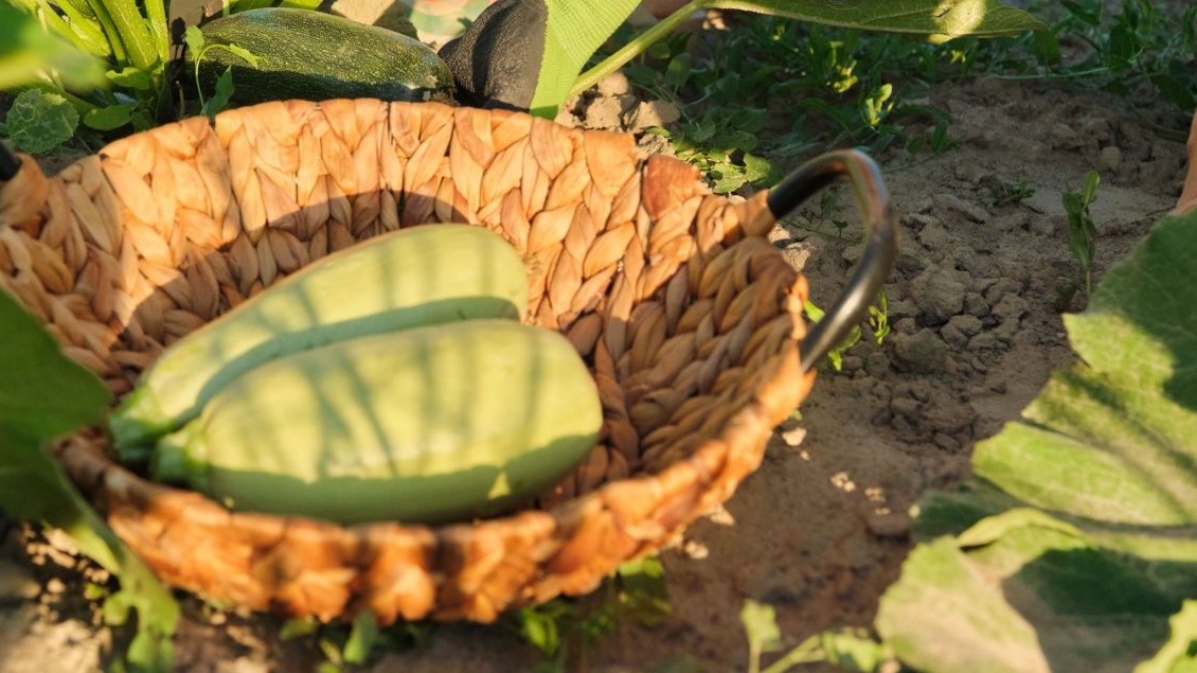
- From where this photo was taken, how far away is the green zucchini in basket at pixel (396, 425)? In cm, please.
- 86.2 centimeters, roughly.
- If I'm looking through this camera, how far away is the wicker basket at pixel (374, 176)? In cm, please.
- It's 105.1 centimeters away.
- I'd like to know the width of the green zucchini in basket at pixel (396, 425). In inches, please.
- That'd be about 3.1 inches.
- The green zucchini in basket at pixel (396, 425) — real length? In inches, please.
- That's around 7.4 inches.
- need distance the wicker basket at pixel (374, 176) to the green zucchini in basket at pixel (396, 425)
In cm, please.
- Somewhere around 21.4 centimeters.
